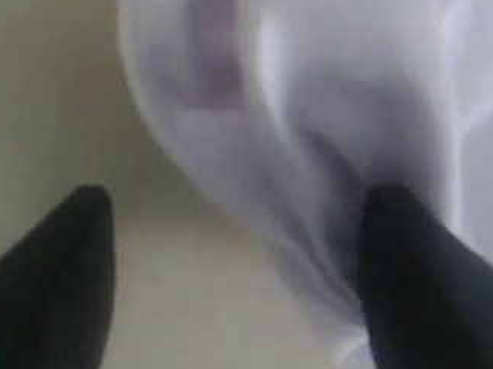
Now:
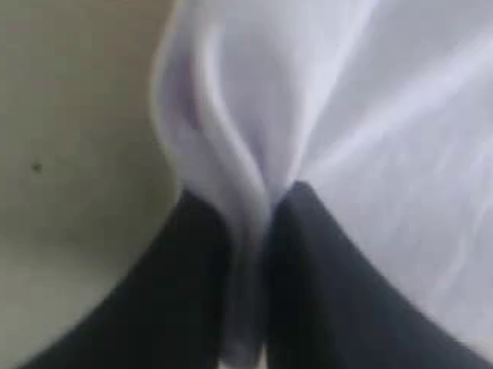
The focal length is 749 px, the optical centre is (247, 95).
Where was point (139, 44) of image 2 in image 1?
[34, 54]
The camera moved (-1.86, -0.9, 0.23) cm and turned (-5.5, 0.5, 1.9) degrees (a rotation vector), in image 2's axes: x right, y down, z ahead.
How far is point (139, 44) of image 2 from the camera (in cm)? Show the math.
Same point in image 1: (34, 54)
Lens distortion: small
Corrected for the turn = (34, 54) rotated by (5.5, -0.5, -1.9) degrees = (22, -12)
Parallax in x = 22 − 139 = -117 px
Pixels from centre = 22 − 247 = -225 px
Depth = (focal length × move right − pixels from centre × move ahead) ÷ parallax = (749 × (-1.86) − (-225) × 0.23) ÷ (-117) = (-1393.14 − (-51.75)) ÷ (-117) = -1341.39 ÷ (-117) = 11.5 cm
